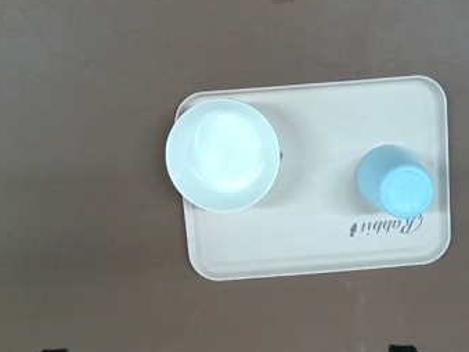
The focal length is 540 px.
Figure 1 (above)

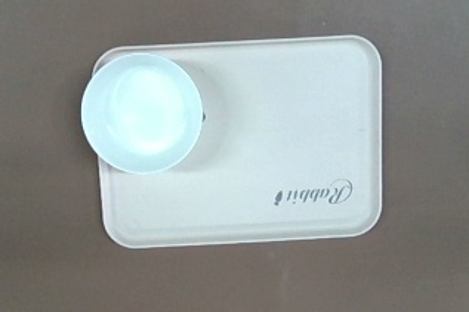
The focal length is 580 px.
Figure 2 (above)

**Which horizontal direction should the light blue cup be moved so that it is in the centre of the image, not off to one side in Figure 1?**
left

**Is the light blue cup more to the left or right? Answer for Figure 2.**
left

